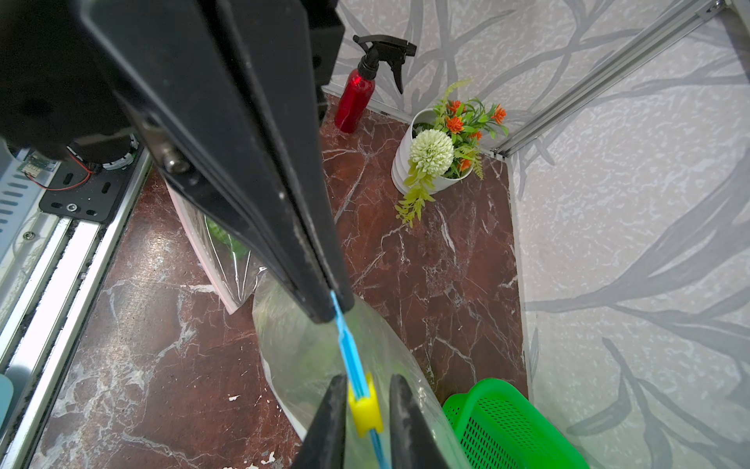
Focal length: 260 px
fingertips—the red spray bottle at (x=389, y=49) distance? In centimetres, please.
41.8 cm
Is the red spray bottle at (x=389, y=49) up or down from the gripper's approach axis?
up
